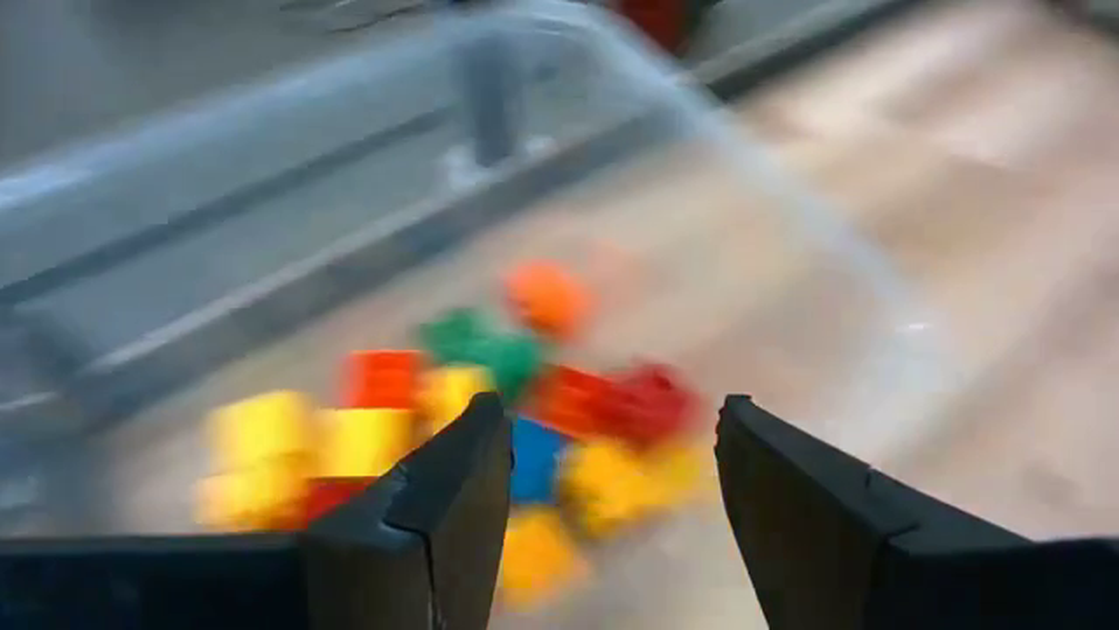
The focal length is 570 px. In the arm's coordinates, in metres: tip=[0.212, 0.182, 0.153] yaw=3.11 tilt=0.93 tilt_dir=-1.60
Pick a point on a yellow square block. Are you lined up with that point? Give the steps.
Yellow square block: at (257, 427)
Spot straight below the gripper: (591, 570)
Error right in the image ≈ -0.147 m
Error up in the image ≈ 0.052 m
Image right, in the arm's axes = (cos(yaw), sin(yaw)) = (cos(3.11), sin(3.11)) = (-1.000, 0.032)
Image up, in the arm's axes = (-sin(yaw), cos(yaw)) = (-0.032, -1.000)
Move = error right · image right + error up · image up = -0.147 · (-1.000, 0.032) + 0.052 · (-0.032, -1.000) = (0.145, -0.057) m
Target = tip + move = (0.212, 0.182) + (0.145, -0.057) = (0.357, 0.125) m
Distance to move = √(0.145² + (-0.057)²) = 0.156 m
Lined up (within 0.02 m)? 0.156 ≥ 0.02, so no
